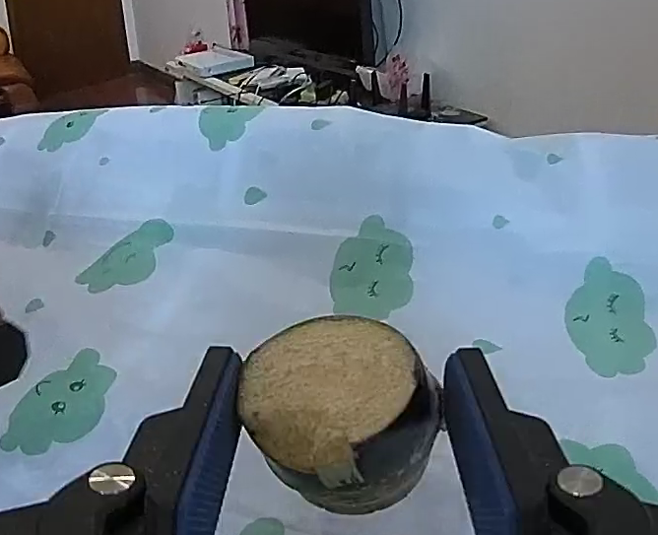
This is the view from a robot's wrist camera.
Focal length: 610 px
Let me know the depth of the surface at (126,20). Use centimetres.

roughly 403 centimetres

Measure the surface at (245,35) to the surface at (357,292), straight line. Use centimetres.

roughly 230 centimetres

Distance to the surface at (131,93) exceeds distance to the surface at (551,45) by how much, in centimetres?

roughly 234 centimetres

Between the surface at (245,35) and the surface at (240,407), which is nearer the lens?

the surface at (240,407)

